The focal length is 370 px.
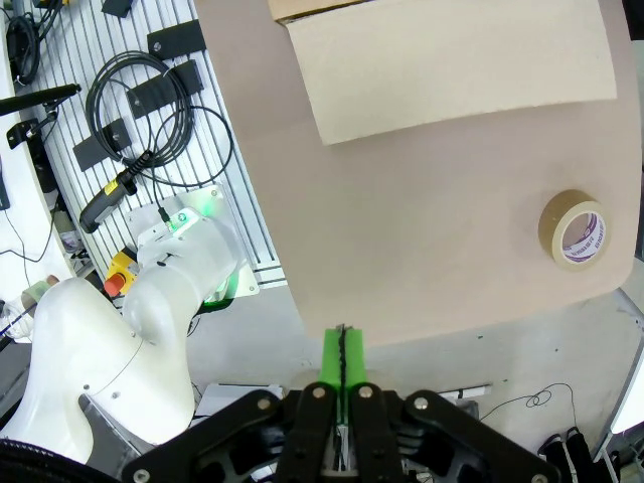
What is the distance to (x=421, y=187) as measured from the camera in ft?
1.496

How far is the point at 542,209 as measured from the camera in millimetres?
436

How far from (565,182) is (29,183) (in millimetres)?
980

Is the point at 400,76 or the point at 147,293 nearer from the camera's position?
the point at 400,76

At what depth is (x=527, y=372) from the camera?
5.489 feet

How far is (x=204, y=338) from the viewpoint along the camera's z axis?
1942 millimetres

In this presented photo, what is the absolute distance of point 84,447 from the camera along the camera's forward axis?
13.34 inches

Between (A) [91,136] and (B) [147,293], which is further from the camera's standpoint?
(A) [91,136]

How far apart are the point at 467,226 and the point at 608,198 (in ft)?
0.769

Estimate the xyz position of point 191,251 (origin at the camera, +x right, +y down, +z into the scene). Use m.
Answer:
(-0.199, 0.000, 0.584)

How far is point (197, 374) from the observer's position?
2099 mm

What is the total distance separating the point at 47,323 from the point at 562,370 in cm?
222.9

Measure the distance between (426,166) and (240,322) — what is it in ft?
5.091

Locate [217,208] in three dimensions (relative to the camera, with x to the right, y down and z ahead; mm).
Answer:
(-173, -78, 657)

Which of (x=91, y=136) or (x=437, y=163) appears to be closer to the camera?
(x=437, y=163)

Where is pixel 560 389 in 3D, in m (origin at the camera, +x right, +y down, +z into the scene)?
(1.483, 0.826, 1.704)

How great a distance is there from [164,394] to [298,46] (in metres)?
0.420

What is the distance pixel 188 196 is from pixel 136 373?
14.44 inches

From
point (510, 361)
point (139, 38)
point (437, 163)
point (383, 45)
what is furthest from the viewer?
point (510, 361)

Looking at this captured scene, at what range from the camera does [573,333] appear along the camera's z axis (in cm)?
151.0

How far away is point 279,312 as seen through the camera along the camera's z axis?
1752 mm

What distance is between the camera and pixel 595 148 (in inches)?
14.90

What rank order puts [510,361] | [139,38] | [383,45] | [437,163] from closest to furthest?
[383,45] < [437,163] < [139,38] < [510,361]
